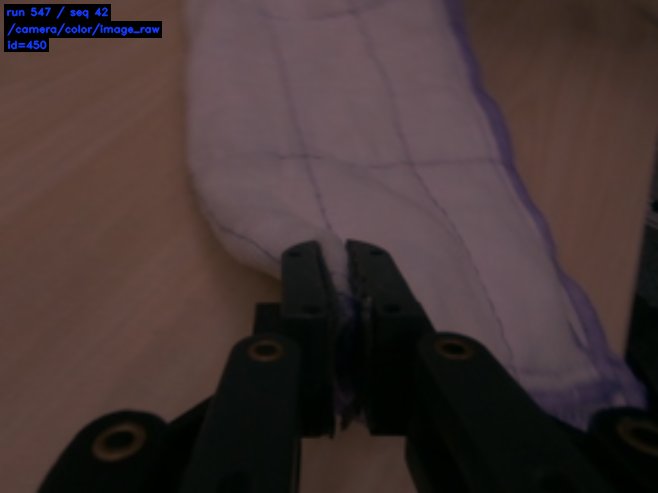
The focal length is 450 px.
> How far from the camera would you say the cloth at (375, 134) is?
Looks like 18cm.
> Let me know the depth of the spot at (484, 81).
Approximately 23cm.
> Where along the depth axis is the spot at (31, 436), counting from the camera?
Maybe 10cm.
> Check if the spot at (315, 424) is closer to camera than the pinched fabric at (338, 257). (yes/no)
Yes.
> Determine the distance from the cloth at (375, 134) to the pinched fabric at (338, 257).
My estimate is 8cm.
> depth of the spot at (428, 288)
Estimated at 13cm.
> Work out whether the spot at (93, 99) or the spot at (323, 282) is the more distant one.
The spot at (93, 99) is further.
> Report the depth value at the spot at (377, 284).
Approximately 9cm.
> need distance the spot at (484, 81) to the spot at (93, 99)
I get 18cm.
